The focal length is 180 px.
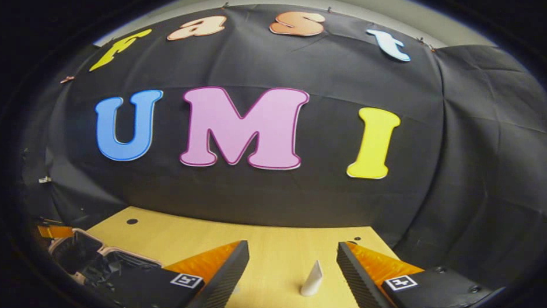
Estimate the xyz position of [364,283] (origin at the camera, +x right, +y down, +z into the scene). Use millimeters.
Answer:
(49, 77, 60)

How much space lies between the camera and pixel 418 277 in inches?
1.68

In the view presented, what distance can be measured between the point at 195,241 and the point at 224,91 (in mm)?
570

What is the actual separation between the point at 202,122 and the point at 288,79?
0.30 m

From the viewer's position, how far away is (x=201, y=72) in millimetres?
480

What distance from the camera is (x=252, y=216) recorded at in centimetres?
60.5

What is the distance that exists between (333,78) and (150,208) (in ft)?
3.05

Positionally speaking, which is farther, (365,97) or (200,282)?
(365,97)

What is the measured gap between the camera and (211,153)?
1.762ft

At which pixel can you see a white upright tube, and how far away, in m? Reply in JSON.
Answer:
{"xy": [313, 279], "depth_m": 0.270}

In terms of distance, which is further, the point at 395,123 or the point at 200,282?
the point at 395,123

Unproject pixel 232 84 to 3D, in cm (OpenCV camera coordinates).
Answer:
(-12.8, -24.8, 49.1)

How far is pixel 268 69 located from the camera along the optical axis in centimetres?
48.5

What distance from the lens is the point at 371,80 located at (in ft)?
1.60

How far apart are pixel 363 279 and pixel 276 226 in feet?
2.00

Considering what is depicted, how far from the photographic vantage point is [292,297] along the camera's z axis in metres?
0.28

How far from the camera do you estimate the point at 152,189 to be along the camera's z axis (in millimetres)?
578
